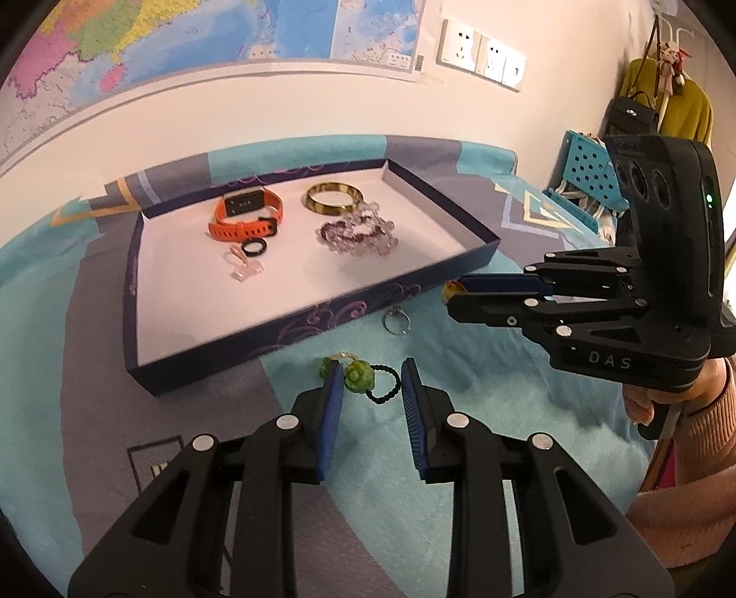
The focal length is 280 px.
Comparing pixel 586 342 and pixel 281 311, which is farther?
pixel 281 311

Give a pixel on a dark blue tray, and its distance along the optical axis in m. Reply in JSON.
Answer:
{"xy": [138, 295], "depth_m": 0.155}

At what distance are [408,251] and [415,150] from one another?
0.845ft

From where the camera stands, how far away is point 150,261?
192 mm

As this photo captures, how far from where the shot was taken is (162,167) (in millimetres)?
241

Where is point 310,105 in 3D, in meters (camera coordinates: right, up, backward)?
(-0.079, 0.250, -0.303)

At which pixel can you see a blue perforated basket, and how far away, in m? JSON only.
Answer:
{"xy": [584, 170], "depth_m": 0.613}

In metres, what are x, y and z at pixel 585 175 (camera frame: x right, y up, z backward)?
(0.653, 0.368, -0.616)

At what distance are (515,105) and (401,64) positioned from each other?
0.319 metres

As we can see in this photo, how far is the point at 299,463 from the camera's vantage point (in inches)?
2.59

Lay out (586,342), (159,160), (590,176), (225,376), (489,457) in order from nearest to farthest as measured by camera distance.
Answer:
(489,457)
(586,342)
(225,376)
(159,160)
(590,176)

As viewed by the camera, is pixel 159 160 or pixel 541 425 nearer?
pixel 541 425

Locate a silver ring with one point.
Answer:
[397,320]

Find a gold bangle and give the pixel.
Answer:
(332, 198)

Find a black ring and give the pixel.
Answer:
(254, 247)

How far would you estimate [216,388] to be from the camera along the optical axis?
140 millimetres

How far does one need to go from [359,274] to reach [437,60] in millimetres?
389

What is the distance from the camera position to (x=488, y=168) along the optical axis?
0.517 metres

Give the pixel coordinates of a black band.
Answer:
[363, 378]

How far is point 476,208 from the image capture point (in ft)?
1.109

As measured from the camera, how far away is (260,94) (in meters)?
0.260

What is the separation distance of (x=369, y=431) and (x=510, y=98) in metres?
0.646

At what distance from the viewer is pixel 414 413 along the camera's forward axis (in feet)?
0.284
